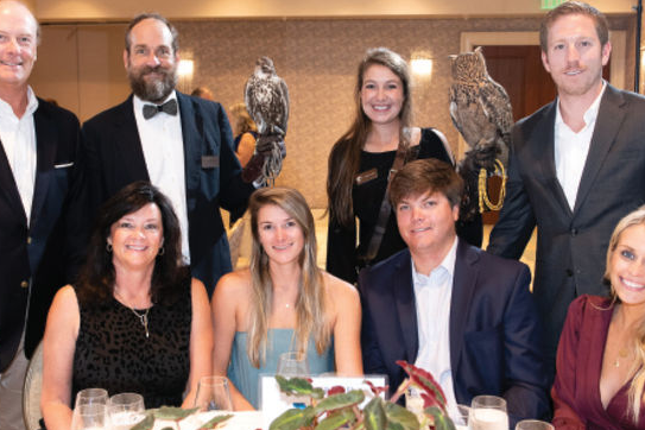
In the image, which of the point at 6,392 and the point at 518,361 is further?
the point at 6,392

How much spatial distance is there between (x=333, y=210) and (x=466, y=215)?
24.0 inches

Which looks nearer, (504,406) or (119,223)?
(504,406)

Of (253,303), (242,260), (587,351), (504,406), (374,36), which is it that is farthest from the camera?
(374,36)

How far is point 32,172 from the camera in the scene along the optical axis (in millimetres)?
2553

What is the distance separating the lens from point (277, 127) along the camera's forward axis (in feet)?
8.14

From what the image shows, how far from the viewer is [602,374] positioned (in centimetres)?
194

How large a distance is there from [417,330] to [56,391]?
106 cm

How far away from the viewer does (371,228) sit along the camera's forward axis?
2832mm

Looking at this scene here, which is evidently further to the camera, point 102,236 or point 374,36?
point 374,36

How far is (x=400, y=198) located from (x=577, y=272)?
0.60m

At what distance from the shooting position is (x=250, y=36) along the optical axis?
1024cm

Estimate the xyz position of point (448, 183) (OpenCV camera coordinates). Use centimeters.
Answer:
(39, -10, 226)

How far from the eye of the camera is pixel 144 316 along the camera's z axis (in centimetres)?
223

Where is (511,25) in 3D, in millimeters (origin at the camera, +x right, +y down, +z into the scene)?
(2450, -2457, 9546)

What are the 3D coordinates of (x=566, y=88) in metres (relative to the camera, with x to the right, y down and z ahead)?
(0.76, -0.39, 2.29)

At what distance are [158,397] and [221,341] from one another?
10.3 inches

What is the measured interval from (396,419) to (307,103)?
9.49 metres

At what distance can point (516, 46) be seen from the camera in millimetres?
9538

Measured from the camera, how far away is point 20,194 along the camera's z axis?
8.23 feet

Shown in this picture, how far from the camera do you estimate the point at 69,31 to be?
10394mm

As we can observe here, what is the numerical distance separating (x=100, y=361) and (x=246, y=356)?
1.48 feet

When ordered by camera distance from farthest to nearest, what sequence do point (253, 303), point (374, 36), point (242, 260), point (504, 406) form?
point (374, 36)
point (242, 260)
point (253, 303)
point (504, 406)
